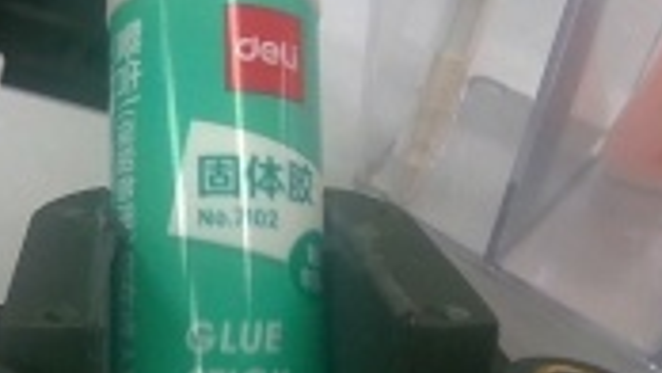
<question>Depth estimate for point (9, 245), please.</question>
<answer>Its depth is about 206 millimetres.</answer>
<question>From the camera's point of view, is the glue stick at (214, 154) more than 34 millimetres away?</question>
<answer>Yes</answer>
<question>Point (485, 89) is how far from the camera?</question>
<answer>Point (485, 89) sits about 177 millimetres away.</answer>
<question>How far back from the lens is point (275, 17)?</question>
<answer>About 85 millimetres from the camera.</answer>
